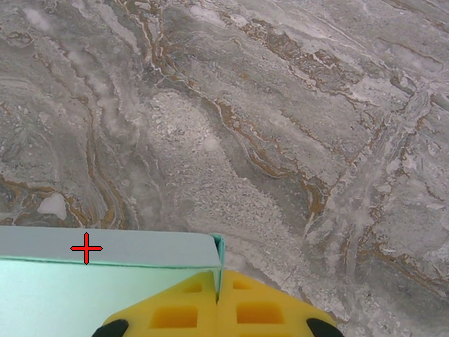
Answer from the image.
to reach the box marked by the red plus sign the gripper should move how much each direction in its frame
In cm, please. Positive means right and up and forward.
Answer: (-4.4, 0.8, 0.9)
